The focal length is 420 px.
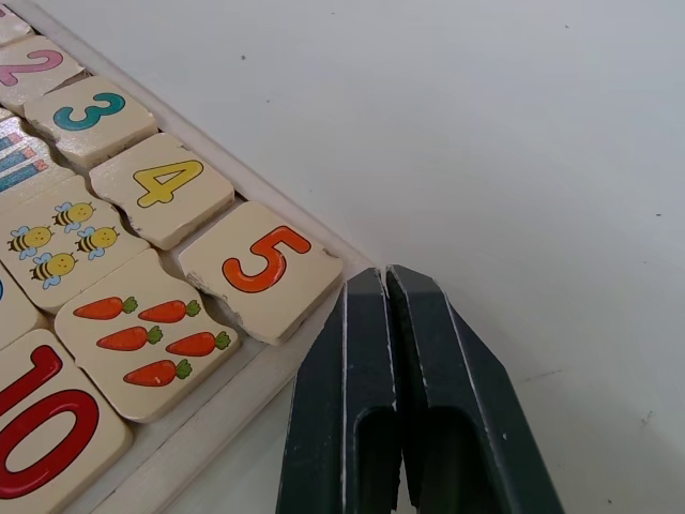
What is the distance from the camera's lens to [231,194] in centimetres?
11.7

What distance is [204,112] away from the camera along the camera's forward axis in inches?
5.43

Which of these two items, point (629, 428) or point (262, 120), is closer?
point (629, 428)

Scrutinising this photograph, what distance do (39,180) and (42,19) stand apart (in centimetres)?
9.3

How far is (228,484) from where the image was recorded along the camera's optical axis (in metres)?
0.081

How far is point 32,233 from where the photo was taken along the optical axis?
104 mm

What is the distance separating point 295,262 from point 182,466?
0.050m

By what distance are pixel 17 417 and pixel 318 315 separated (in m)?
0.064

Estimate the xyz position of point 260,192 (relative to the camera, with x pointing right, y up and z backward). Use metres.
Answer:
(-0.024, 0.018, -0.120)

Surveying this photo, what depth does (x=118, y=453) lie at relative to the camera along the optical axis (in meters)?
0.079

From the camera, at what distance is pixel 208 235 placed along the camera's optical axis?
10.8 centimetres

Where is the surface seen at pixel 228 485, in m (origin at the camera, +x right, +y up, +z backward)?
(-0.023, -0.045, -0.081)

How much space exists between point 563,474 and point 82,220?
12.7 centimetres

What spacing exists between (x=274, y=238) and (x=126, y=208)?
4.1 centimetres

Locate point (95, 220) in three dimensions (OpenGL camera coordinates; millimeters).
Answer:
(-65, 9, -108)

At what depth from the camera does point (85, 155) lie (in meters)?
0.118

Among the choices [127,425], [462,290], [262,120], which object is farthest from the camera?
[262,120]

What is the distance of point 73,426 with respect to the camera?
80mm

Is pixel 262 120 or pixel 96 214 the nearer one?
pixel 96 214

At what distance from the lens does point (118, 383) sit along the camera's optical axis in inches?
3.35

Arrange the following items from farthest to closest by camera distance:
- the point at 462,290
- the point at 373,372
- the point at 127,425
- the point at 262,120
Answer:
the point at 262,120
the point at 462,290
the point at 127,425
the point at 373,372

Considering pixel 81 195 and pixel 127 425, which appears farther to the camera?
pixel 81 195
